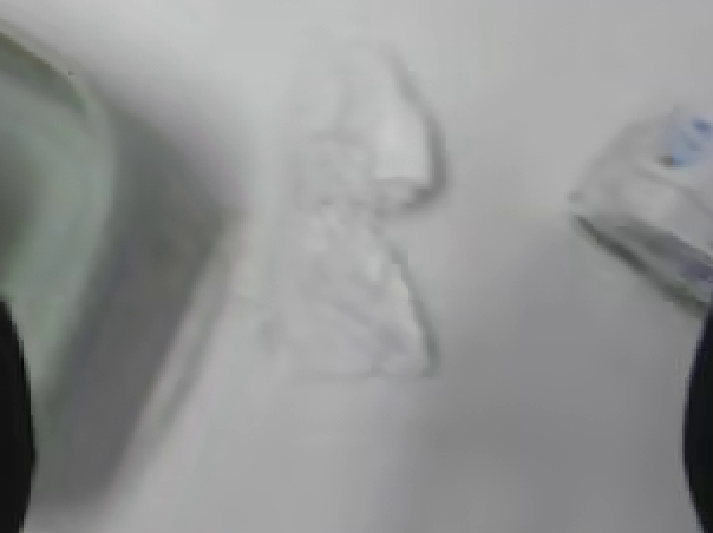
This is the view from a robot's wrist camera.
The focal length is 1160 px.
I want to know how far pixel (331, 517) is from the camera. Measure in cm.
Approximately 36.8 centimetres
I want to know how far pixel (20, 192) is from the camera. Measure in cm.
Approximately 35.9 centimetres
How long would a straight line from pixel (331, 517) to pixel (345, 430) be (cm)?
Approximately 2.7 centimetres
